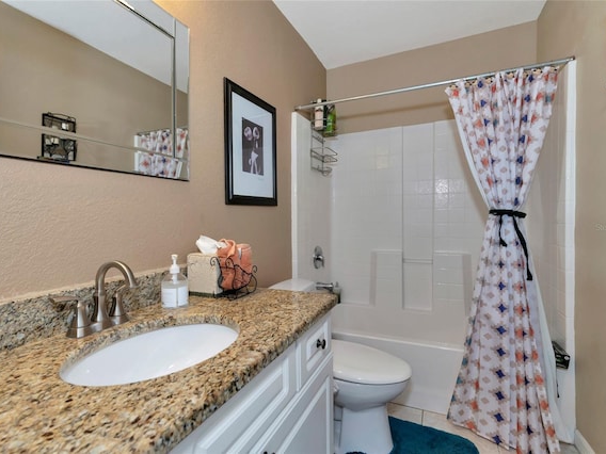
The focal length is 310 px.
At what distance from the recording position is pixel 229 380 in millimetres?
519

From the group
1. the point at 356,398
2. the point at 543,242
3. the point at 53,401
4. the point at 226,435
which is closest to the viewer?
the point at 53,401

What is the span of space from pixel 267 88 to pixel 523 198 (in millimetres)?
1440

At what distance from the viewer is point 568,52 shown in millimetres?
1585

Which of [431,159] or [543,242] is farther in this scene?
[431,159]

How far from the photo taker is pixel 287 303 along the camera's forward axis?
97cm

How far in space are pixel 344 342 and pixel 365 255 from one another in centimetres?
91

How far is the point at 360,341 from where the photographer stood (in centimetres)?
197

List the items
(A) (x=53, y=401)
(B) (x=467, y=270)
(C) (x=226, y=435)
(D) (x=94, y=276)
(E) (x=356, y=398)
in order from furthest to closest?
1. (B) (x=467, y=270)
2. (E) (x=356, y=398)
3. (D) (x=94, y=276)
4. (C) (x=226, y=435)
5. (A) (x=53, y=401)

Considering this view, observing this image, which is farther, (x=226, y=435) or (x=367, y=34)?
(x=367, y=34)

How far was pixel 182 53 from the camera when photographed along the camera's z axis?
111 cm

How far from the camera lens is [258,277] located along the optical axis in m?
1.57

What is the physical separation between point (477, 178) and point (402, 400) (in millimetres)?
1363

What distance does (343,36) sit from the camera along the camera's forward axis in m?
2.12

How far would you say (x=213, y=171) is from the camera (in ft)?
4.16

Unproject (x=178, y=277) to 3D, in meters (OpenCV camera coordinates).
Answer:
(-0.39, 0.16, 0.95)

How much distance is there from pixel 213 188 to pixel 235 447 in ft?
3.08

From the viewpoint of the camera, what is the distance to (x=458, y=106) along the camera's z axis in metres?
1.74

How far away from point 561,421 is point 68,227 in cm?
216

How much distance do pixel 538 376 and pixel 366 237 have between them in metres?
1.36

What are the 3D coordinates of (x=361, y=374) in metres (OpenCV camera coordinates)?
(0.26, 0.67, 1.42)

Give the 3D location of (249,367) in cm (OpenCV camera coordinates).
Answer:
(-10, 26, 57)

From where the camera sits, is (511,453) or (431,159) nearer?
(511,453)
